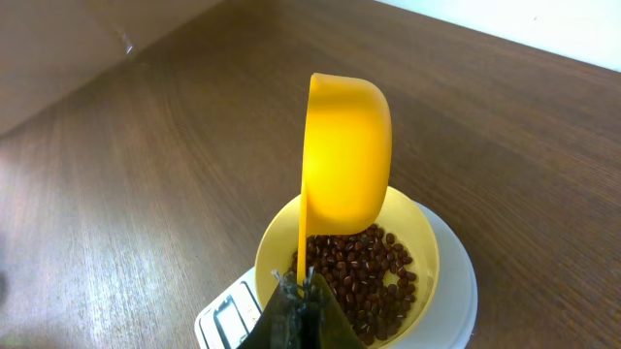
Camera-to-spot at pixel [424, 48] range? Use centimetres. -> About 44.6cm.
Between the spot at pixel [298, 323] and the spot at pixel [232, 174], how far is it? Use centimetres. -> About 35.1cm.
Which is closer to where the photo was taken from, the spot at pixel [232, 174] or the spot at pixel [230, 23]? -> The spot at pixel [232, 174].
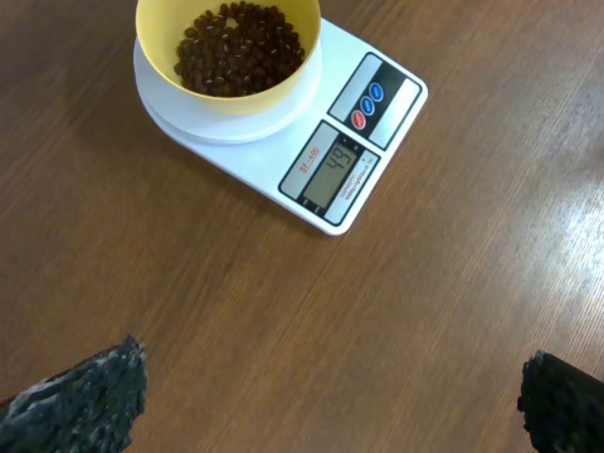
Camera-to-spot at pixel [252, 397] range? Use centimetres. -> About 30.4cm.
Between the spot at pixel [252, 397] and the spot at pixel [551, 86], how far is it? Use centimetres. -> About 36.9cm.
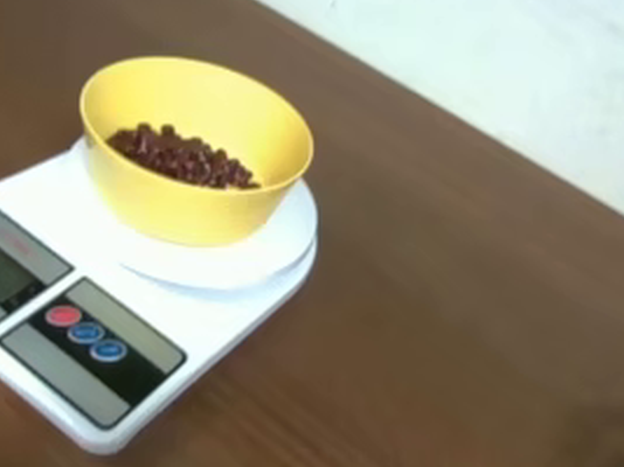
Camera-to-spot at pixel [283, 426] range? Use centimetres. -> About 36.4cm.
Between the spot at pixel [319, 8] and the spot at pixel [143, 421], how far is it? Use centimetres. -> About 50.4cm.
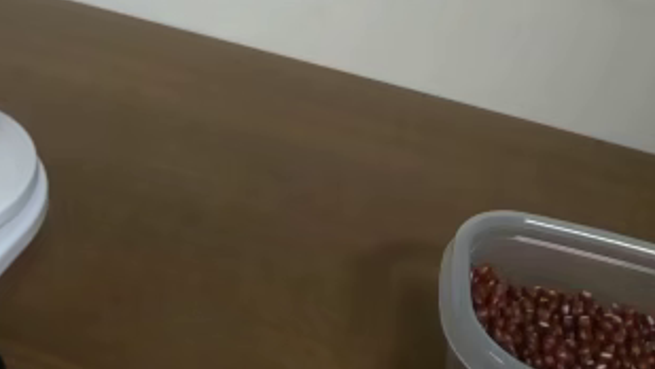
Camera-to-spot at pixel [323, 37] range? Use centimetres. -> About 61.6cm.
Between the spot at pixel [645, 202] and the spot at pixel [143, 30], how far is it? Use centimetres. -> About 45.0cm.
